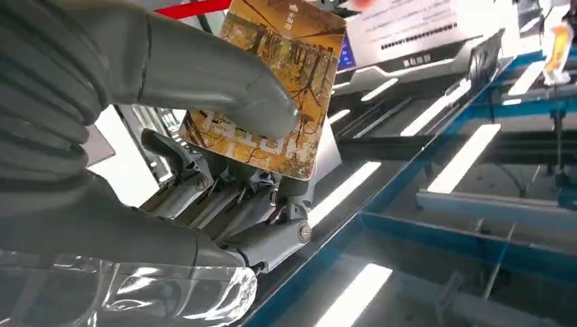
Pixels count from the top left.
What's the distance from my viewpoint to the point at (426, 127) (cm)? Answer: 421.4
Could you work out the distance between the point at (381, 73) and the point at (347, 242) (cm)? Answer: 634.0
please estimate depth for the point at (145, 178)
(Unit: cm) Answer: 307.0
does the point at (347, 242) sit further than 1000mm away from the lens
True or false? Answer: true
